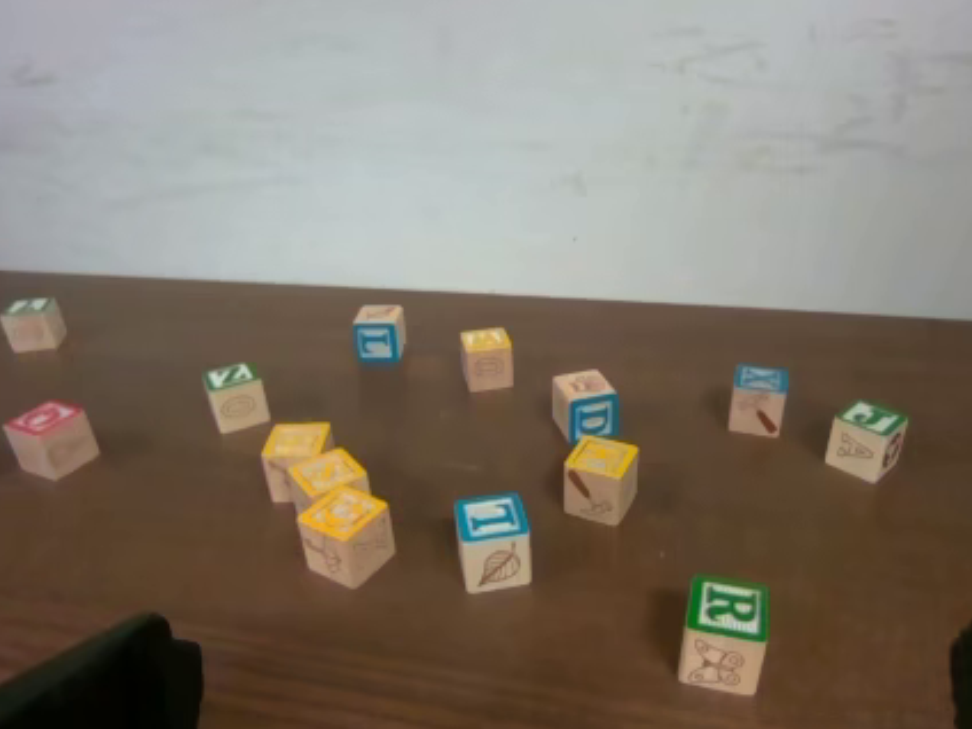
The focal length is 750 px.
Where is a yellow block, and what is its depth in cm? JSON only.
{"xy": [604, 457], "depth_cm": 38.3}
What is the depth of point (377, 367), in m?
0.54
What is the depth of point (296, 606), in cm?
33.7
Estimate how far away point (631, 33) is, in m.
0.54
